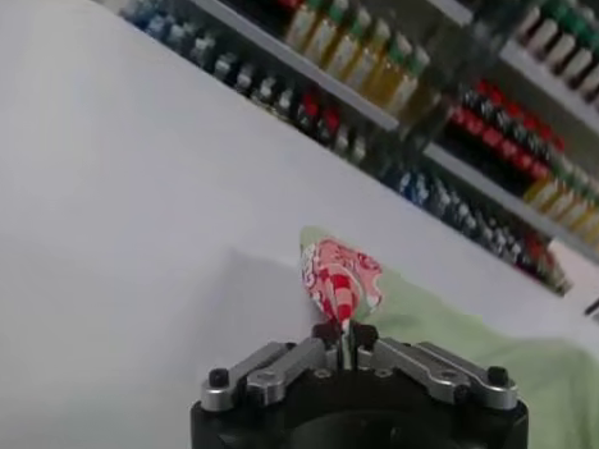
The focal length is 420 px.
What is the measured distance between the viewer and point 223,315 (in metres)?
0.26

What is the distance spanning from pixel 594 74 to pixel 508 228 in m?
0.61

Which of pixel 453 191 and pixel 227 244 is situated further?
pixel 453 191

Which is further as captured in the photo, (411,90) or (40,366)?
(411,90)

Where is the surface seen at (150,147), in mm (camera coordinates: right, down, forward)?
(-119, -61, 343)

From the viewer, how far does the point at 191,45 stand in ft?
4.11

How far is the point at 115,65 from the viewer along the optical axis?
0.41 metres

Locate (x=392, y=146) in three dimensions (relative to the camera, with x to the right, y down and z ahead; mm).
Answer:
(290, -243, 1296)

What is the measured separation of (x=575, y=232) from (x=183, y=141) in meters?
1.55

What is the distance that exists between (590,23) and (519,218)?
29.51 inches

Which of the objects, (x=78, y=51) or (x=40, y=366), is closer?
(x=40, y=366)

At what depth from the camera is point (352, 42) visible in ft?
4.01

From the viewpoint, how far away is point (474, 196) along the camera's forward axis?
5.447 feet

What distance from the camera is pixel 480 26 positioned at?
1128mm

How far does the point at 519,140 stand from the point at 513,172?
11.8 centimetres

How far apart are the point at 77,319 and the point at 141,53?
13.89 inches

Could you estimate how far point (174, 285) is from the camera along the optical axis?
254 millimetres

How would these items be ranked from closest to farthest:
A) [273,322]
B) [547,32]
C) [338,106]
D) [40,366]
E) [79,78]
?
[40,366] < [273,322] < [79,78] < [547,32] < [338,106]

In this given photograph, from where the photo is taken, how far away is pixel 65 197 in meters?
0.26

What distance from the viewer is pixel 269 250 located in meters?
0.33

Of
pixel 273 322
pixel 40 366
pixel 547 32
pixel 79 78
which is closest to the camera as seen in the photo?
pixel 40 366

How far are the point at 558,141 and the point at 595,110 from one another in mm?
139

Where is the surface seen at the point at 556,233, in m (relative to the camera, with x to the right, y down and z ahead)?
(0.919, 0.032, 1.448)
